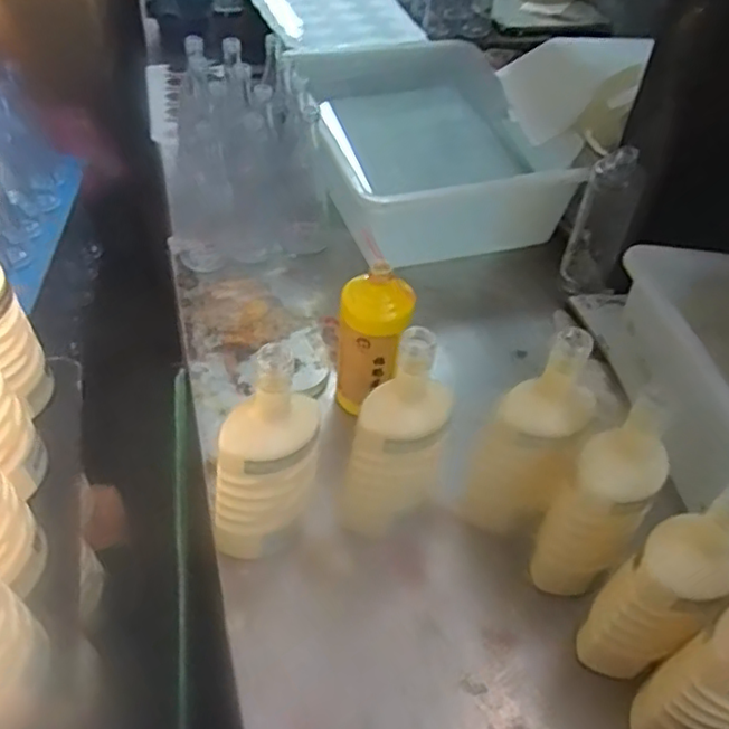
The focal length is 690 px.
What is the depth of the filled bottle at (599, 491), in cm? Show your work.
Edge pixels: (661, 388), (547, 593)
Physical size ≈ 21.1 cm
Apparent size = sqrt((661 - 547)^2 + (593 - 388)^2) = 235 px
Distance = focal length * physical size / apparent size = 690 * 21.1 / 235 = 62.0 cm
